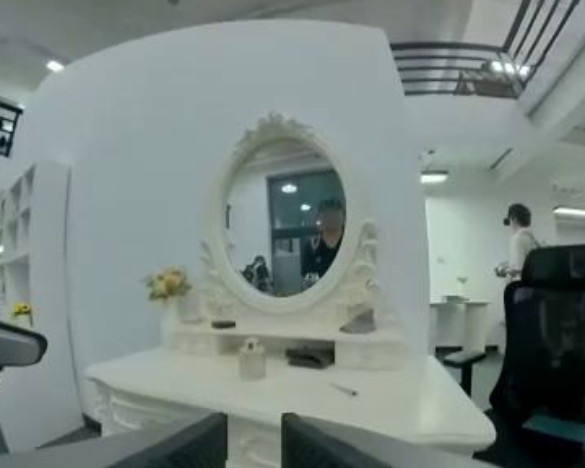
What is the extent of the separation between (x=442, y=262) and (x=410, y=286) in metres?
3.059

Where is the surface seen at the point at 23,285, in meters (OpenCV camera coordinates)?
(-2.056, 0.271, 1.212)

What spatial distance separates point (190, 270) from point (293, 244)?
43.8 centimetres

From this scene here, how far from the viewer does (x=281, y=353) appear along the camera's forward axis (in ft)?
2.358

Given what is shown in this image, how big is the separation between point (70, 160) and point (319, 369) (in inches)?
82.89

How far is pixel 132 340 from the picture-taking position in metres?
1.000

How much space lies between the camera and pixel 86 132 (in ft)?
4.569

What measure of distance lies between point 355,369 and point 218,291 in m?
0.552

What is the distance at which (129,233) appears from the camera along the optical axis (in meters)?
1.097

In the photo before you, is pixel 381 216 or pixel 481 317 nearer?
pixel 381 216

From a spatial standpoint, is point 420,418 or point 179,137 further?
point 179,137

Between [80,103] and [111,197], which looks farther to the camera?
[80,103]

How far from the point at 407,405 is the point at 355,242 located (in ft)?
1.616

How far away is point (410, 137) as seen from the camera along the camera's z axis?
0.846 m

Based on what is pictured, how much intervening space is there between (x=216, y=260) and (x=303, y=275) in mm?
329

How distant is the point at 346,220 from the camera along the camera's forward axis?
815 millimetres

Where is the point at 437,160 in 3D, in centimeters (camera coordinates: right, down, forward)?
(195.1, -104.5, 321.9)

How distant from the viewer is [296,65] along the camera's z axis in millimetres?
1007

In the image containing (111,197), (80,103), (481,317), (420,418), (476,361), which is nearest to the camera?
(420,418)

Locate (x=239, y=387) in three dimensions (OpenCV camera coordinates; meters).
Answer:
(-0.115, 0.349, 0.481)

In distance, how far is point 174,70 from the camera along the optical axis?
1.218 metres

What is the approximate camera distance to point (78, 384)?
1120mm

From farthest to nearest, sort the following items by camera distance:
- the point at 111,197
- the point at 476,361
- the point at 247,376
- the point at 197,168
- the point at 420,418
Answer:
the point at 111,197 → the point at 197,168 → the point at 476,361 → the point at 247,376 → the point at 420,418
